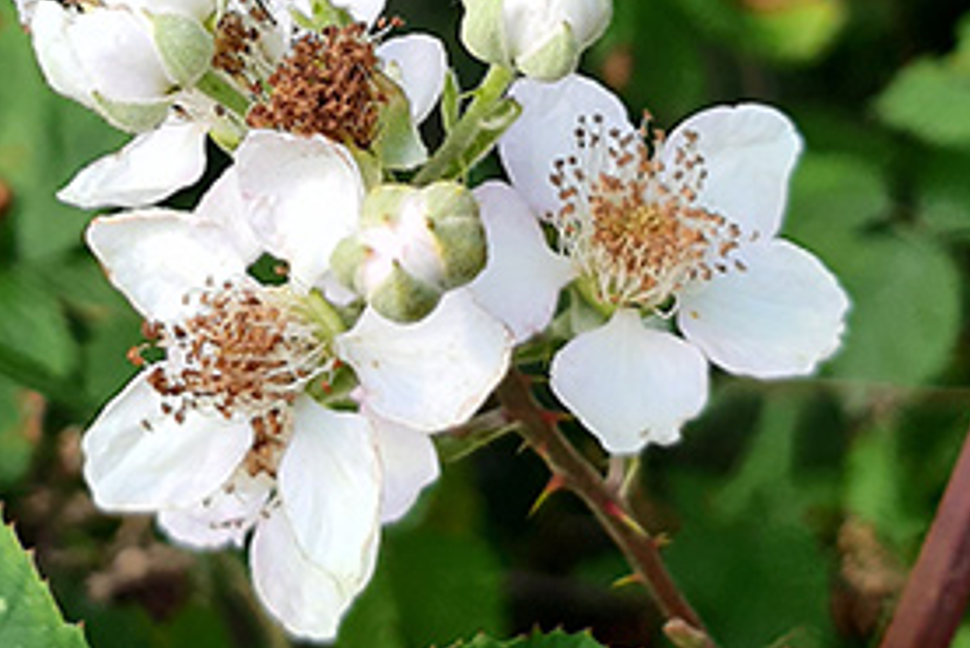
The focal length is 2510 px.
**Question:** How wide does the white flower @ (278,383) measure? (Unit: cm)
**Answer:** Roughly 3.0 cm.

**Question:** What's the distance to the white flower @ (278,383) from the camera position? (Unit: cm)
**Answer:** Roughly 17.8 cm.

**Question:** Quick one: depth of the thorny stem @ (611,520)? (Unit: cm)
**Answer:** Roughly 18.1 cm.

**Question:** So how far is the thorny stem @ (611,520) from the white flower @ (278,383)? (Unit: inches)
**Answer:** Roughly 1.0 in.

